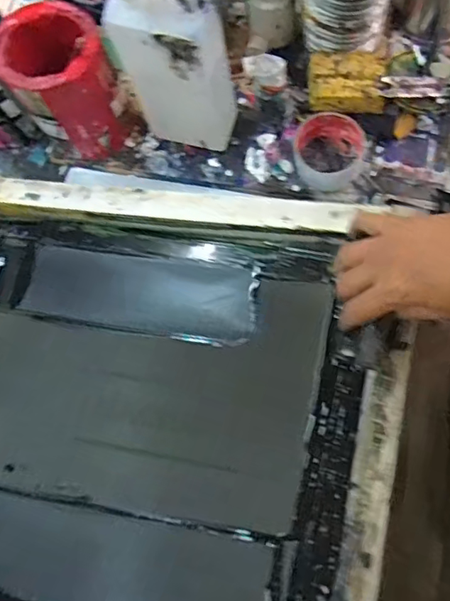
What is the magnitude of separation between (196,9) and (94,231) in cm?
26.7

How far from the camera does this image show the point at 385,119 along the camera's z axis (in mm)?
666

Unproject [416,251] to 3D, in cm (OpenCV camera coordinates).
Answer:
(14.3, -3.7, 38.6)

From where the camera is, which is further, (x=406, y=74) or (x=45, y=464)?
(x=406, y=74)

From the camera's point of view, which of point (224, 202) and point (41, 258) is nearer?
point (224, 202)

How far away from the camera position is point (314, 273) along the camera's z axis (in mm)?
548

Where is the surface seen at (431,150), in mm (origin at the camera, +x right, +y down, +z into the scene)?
(268, -194, 658)

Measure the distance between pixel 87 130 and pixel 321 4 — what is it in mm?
304

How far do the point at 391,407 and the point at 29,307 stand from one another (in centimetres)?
40.9

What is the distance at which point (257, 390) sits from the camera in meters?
0.54

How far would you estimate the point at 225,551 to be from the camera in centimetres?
50.3

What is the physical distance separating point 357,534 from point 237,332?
219 mm

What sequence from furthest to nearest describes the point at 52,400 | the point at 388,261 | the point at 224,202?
1. the point at 52,400
2. the point at 224,202
3. the point at 388,261

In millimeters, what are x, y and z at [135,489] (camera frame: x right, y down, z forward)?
(-79, 177, 555)

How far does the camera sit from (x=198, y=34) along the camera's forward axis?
505 mm

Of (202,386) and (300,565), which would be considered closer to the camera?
(300,565)

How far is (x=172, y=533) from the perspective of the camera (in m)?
0.52

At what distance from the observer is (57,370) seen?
0.62 meters

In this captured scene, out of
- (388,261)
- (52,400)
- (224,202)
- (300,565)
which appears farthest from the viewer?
(52,400)

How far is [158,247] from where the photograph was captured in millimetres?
614

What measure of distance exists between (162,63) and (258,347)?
29.6cm

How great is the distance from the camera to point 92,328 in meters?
0.62

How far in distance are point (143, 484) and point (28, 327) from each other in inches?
8.47
